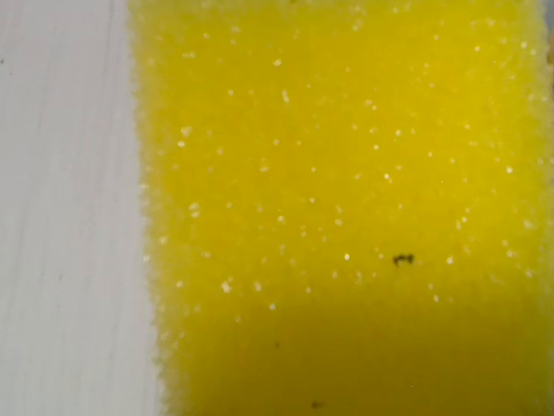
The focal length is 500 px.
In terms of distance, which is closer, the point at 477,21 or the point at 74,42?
the point at 477,21

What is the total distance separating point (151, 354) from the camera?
0.485 ft

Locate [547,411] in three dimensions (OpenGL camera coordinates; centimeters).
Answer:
(4.4, -3.1, -7.7)

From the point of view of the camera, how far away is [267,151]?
80mm

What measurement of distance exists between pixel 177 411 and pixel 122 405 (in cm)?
6.5

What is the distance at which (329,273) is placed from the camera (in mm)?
80

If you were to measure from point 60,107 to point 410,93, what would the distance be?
0.128 metres

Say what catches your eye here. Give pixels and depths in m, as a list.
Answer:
- coarse yellow rectangular foam sponge [348,167]: 0.078 m

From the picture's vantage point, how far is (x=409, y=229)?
0.078 metres

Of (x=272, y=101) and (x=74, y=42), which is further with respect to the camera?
(x=74, y=42)

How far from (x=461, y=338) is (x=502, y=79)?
39mm

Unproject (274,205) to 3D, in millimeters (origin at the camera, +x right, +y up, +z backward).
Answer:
(0, 1, -81)

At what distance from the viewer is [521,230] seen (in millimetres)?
75

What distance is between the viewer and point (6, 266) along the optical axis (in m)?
0.163

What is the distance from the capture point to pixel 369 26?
3.02 inches

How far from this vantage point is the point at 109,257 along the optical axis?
156 mm
